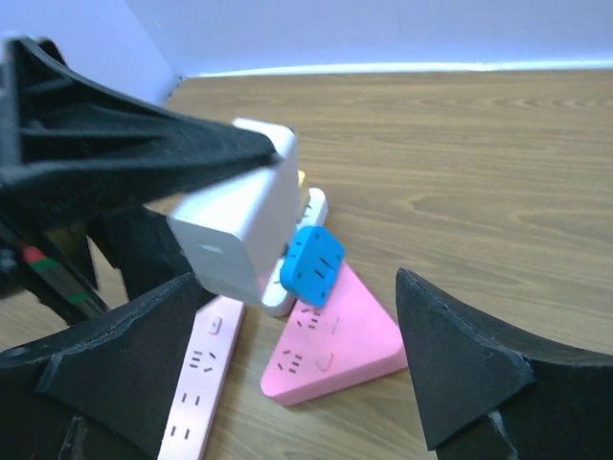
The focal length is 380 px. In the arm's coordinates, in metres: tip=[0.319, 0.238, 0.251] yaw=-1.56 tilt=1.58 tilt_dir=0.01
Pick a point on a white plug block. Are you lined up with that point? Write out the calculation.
White plug block: pixel (233, 227)
Going straight down, the gripper lands at: (393, 420)
Gap right in the image ≈ -0.009 m
Gap up in the image ≈ 0.002 m
Image right, in the arm's axes = (cos(yaw), sin(yaw)) = (cos(-1.56), sin(-1.56)) = (0.011, -1.000)
Image up, in the arm's axes = (-sin(yaw), cos(yaw)) = (1.000, 0.011)
Move = gap right * image right + gap up * image up = -0.009 * (0.011, -1.000) + 0.002 * (1.000, 0.011) = (0.002, 0.009) m
Target = tip + move = (0.319, 0.238) + (0.002, 0.009) = (0.321, 0.247) m
Distance to move = sqrt(0.002^2 + 0.009^2) = 0.009 m
Lined up (within 0.02 m)? 0.009 < 0.02, so yes
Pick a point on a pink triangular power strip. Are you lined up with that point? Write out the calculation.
Pink triangular power strip: pixel (335, 347)
Going straight down, the gripper lands at: (393, 420)
Gap right in the image ≈ -0.034 m
Gap up in the image ≈ 0.052 m
Image right, in the arm's axes = (cos(yaw), sin(yaw)) = (cos(-1.56), sin(-1.56)) = (0.011, -1.000)
Image up, in the arm's axes = (-sin(yaw), cos(yaw)) = (1.000, 0.011)
Move = gap right * image right + gap up * image up = -0.034 * (0.011, -1.000) + 0.052 * (1.000, 0.011) = (0.052, 0.035) m
Target = tip + move = (0.319, 0.238) + (0.052, 0.035) = (0.371, 0.273) m
Distance to move = sqrt(0.052^2 + 0.035^2) = 0.063 m
Lined up (within 0.02 m)? 0.063 >= 0.02, so no
